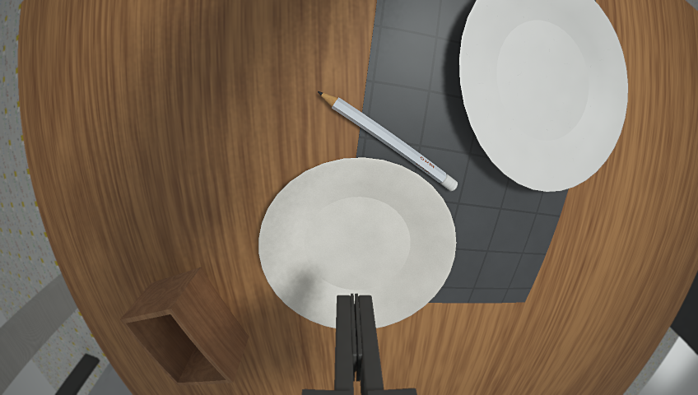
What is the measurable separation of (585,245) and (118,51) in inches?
20.46

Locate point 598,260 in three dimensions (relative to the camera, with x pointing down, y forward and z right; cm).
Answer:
(7.7, 27.3, 30.6)

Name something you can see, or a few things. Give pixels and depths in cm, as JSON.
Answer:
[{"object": "pencil", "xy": [390, 140], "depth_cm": 21.7}, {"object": "plate", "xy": [357, 240], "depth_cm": 25.0}]

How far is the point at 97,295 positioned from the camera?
286 mm

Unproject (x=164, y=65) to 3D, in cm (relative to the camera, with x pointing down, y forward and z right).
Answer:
(-11.1, 20.2, -15.5)

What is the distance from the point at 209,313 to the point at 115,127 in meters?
0.20

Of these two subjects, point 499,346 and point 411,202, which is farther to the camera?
point 499,346

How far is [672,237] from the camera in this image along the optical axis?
0.27m

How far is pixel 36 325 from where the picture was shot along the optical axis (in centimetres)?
67.7

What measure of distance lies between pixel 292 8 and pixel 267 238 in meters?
0.18

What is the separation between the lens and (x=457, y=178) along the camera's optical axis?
0.776 feet

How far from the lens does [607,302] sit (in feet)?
0.98

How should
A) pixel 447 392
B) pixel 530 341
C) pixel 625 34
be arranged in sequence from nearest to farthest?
pixel 625 34 < pixel 530 341 < pixel 447 392

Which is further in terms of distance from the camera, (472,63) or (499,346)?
(499,346)

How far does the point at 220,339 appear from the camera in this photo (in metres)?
0.25

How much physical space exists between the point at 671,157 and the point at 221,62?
52.9 cm

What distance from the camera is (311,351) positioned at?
30.3 centimetres

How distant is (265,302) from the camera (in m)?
0.28
